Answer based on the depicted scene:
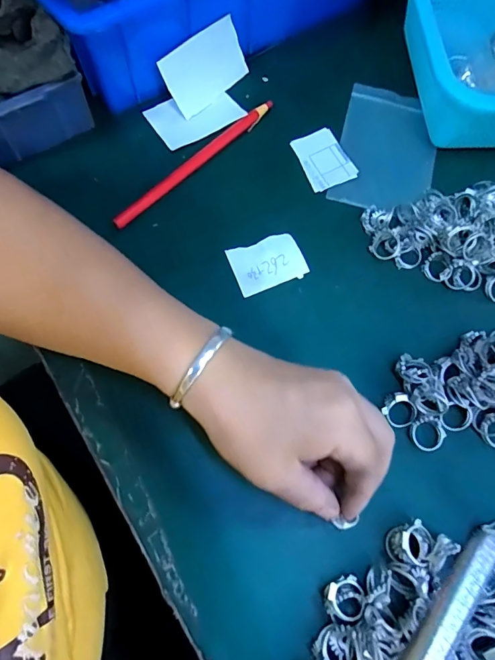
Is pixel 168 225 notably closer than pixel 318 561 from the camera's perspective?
No

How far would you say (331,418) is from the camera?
0.205m

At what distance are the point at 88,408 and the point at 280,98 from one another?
304 millimetres

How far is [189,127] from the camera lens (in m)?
0.354

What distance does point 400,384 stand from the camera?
29.0 cm

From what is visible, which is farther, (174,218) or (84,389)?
(174,218)

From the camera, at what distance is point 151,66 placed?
332 mm

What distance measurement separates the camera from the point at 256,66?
0.376 meters

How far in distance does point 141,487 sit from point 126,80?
305 mm

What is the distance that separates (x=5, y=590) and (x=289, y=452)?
13.4 cm

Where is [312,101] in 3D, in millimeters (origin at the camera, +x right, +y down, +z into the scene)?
(60, -209, 389)

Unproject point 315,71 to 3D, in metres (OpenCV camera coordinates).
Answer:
(0.064, -0.243, 0.400)

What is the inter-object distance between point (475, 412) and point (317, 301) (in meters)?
0.129

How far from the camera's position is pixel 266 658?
0.777ft

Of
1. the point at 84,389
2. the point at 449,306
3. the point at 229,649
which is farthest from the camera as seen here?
the point at 449,306

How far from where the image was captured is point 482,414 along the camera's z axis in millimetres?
283

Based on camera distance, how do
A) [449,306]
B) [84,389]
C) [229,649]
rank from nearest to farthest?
[229,649] < [84,389] < [449,306]

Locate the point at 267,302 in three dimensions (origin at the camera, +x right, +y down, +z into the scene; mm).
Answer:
(15, -20, 305)

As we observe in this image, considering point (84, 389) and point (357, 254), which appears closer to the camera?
point (84, 389)

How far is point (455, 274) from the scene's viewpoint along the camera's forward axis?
31.1 centimetres

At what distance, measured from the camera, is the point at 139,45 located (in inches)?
12.17

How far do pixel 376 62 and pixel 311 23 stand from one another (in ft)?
0.239

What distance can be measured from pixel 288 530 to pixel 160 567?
0.255ft
